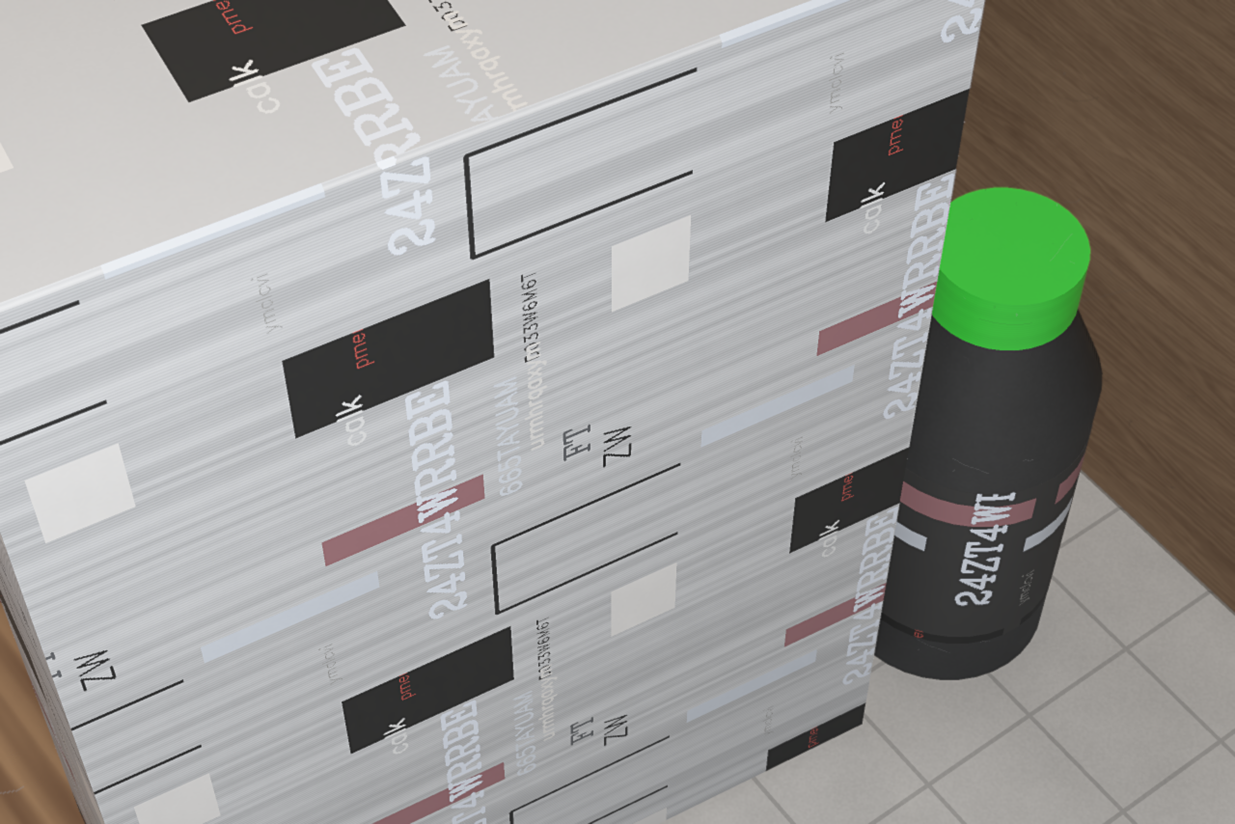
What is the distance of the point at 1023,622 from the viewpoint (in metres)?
0.49

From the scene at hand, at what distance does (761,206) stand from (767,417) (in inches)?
2.13

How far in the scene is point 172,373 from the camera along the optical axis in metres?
0.30

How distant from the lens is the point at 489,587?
38.1cm

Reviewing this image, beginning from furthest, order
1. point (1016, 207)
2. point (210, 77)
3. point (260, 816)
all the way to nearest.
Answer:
point (1016, 207), point (260, 816), point (210, 77)

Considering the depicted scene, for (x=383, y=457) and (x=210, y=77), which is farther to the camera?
(x=383, y=457)

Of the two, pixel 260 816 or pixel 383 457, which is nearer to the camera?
pixel 383 457

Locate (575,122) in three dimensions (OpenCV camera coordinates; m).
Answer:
(-0.006, -0.039, 0.308)

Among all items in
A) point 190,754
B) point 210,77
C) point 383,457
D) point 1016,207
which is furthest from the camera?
point 1016,207

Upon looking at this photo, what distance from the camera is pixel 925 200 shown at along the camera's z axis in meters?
0.36

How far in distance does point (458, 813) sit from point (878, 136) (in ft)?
0.53

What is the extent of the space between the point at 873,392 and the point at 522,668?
0.260ft

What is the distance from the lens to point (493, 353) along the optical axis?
33.6cm

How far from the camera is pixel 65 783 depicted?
0.49 m

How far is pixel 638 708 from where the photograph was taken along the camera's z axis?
1.436 ft

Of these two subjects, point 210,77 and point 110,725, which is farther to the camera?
point 110,725

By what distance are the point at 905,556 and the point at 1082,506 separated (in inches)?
3.07

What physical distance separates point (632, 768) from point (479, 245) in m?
0.17

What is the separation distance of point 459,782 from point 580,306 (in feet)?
0.40

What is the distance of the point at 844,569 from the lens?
439 millimetres

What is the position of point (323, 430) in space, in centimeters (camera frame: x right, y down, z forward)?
(-4.3, 0.3, 32.9)

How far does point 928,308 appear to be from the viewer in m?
0.39

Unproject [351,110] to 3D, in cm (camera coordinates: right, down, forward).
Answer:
(-3.5, -4.0, 30.2)
